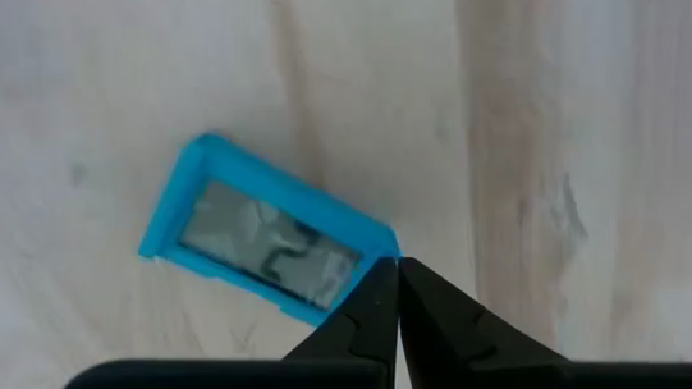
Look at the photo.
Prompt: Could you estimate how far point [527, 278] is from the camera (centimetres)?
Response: 13.6 cm.

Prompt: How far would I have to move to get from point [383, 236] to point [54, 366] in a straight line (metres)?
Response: 0.124 m.

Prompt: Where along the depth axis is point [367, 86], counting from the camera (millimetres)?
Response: 112 mm.

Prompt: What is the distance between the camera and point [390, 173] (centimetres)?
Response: 12.1 cm.

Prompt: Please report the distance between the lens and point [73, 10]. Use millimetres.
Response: 104 mm.

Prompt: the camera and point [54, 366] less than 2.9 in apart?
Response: No.

